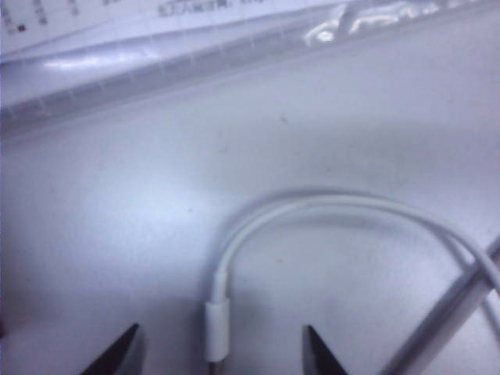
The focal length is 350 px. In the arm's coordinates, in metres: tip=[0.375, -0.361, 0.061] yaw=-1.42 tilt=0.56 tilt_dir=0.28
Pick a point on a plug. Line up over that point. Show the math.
Plug: pixel (216, 332)
Going straight down, the gripper lands at: (235, 302)
Offset right in the picture ~ -0.005 m
Offset up in the picture ~ -0.009 m
Picture right, in the arm's axes = (cos(yaw), sin(yaw)) = (cos(-1.42), sin(-1.42)) = (0.150, -0.989)
Picture up, in the arm's axes = (-sin(yaw), cos(yaw)) = (0.989, 0.150)
Move = offset right * picture right + offset up * picture up = -0.005 * (0.150, -0.989) + (-0.009) * (0.989, 0.150) = (-0.010, 0.004) m
Target = tip + move = (0.375, -0.361) + (-0.010, 0.004) = (0.365, -0.357) m
Distance to move = sqrt((-0.010)**2 + 0.004**2) = 0.011 m
Lined up before moving (within 0.02 m)? 0.011 < 0.02, so yes
